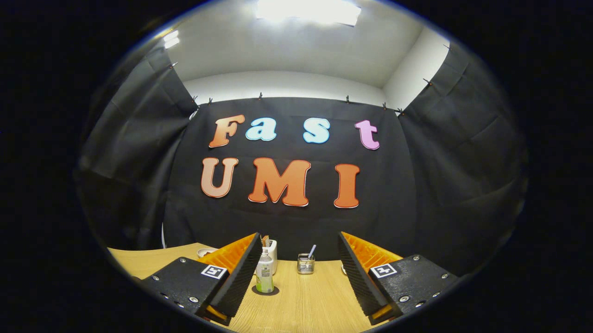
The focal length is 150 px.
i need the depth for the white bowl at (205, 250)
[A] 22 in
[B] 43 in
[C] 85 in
A
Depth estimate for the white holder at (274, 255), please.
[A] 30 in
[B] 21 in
B
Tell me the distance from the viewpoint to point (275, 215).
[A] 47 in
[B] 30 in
B
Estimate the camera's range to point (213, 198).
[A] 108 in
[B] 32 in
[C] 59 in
B
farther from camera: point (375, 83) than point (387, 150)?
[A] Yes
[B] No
A
